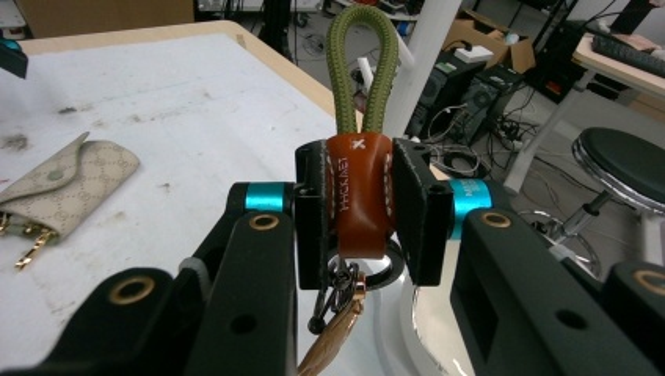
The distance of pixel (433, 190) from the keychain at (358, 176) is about 2.5 centimeters.
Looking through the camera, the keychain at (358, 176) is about 10.1 centimeters away.
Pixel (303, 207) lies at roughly 8.6 centimeters from the camera.
